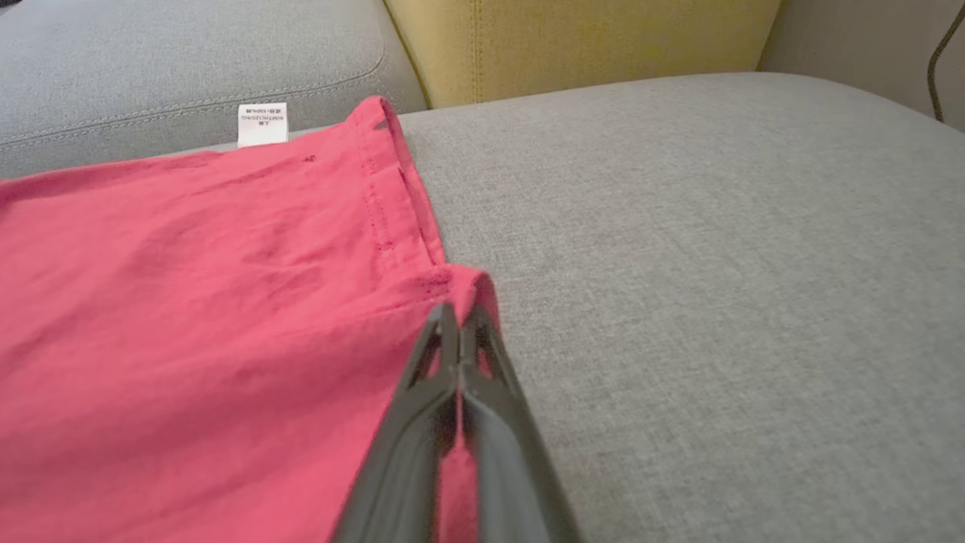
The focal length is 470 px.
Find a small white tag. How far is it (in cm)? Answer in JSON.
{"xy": [256, 112], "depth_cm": 26.7}
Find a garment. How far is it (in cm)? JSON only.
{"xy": [136, 323], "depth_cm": 14.7}
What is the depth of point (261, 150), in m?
0.232
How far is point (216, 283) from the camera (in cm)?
15.8
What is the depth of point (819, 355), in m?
0.142
